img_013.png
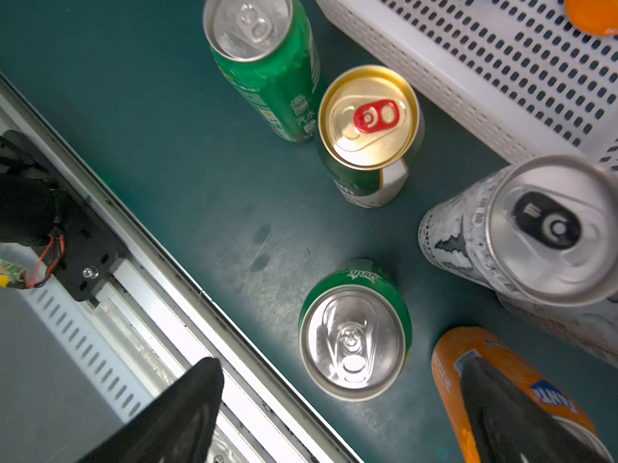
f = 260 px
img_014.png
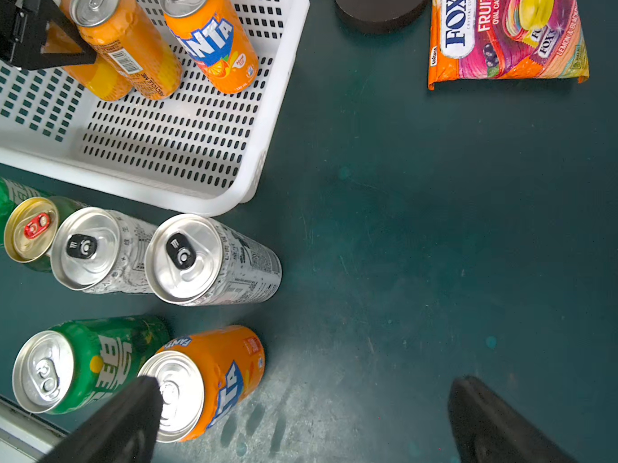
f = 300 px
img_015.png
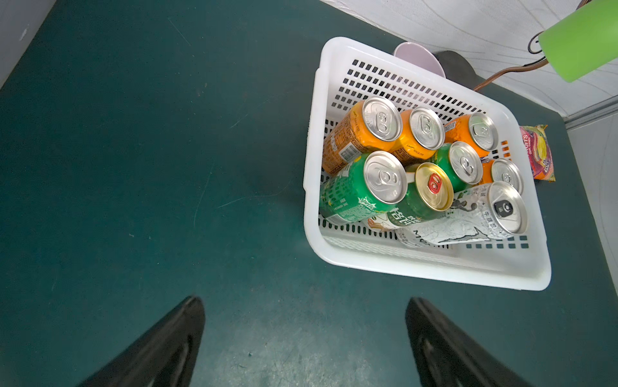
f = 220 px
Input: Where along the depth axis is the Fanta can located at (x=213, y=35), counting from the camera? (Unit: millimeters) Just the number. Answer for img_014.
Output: 290
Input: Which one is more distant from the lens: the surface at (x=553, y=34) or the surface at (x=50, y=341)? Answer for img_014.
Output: surface at (x=553, y=34)
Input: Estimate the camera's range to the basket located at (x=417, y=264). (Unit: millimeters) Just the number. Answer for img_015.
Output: 225
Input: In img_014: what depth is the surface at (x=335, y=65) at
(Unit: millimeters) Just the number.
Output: 379
